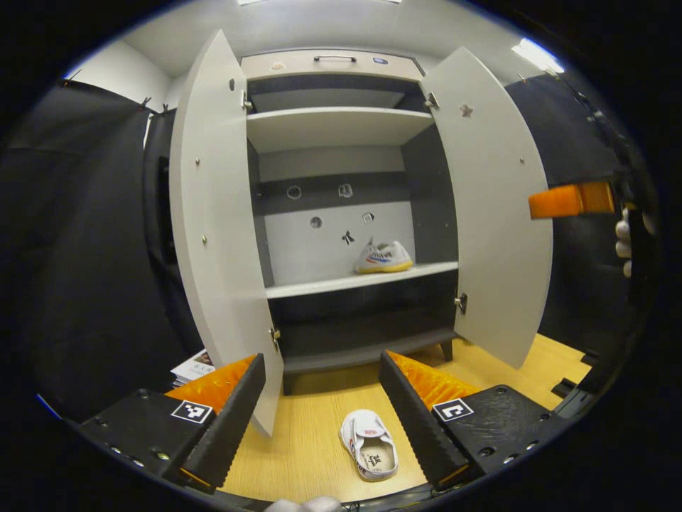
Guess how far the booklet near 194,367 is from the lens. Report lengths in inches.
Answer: The depth is 18.0 in.
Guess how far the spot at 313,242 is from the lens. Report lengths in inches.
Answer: The depth is 26.8 in.
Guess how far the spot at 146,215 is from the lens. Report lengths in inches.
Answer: The depth is 27.5 in.
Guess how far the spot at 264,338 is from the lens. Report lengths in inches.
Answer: The depth is 13.9 in.
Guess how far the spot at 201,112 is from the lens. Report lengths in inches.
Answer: The depth is 6.9 in.
